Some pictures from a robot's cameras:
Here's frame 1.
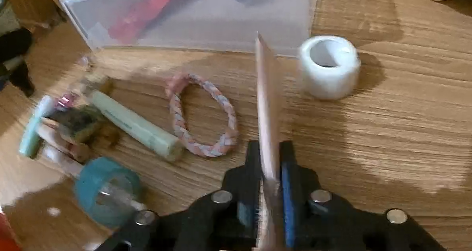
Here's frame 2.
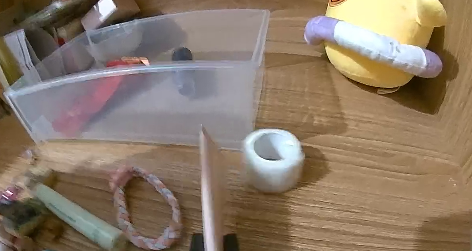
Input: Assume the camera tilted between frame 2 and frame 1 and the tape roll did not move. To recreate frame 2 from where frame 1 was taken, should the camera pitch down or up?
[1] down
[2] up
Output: [2] up
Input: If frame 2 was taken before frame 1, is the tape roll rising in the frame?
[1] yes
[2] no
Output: [1] yes
